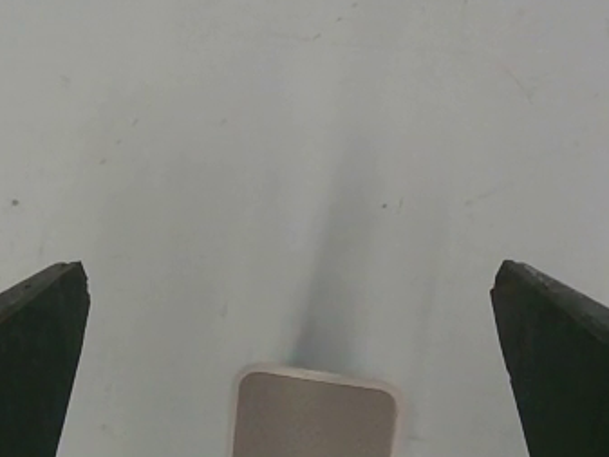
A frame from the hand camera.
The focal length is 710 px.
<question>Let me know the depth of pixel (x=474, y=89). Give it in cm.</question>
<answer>~43.6 centimeters</answer>
